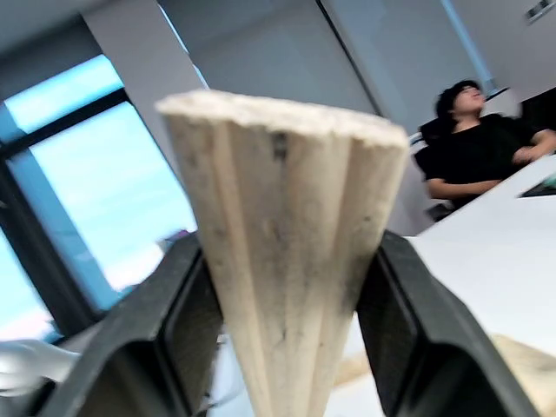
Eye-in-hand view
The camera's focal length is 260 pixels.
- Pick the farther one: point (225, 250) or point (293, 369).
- point (293, 369)
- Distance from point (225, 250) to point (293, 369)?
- 51 mm
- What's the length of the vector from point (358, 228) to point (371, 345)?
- 33 mm
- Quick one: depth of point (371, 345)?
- 70 mm
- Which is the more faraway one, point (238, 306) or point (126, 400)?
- point (238, 306)
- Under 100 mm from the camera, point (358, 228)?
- yep
